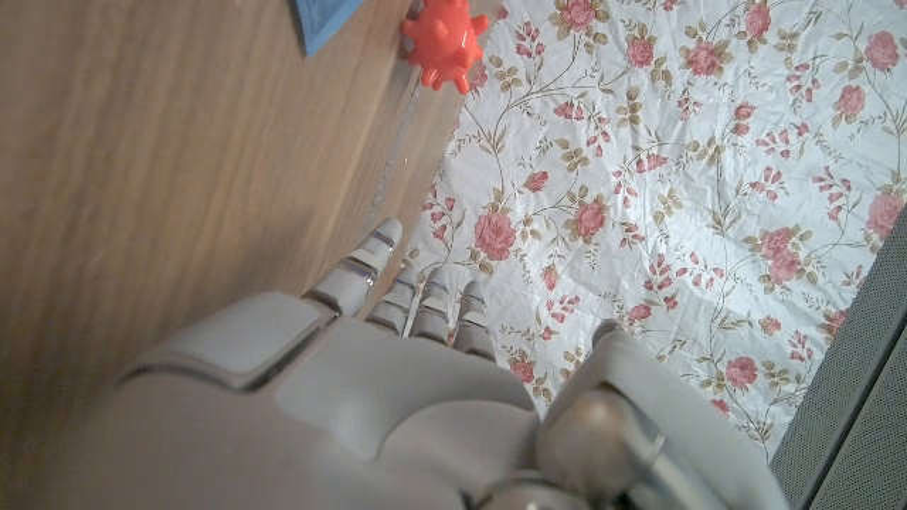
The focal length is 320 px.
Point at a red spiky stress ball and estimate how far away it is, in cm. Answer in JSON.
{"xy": [442, 30], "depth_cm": 21.8}
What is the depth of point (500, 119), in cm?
57.3
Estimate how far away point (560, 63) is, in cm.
56.4
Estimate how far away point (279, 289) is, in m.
0.21
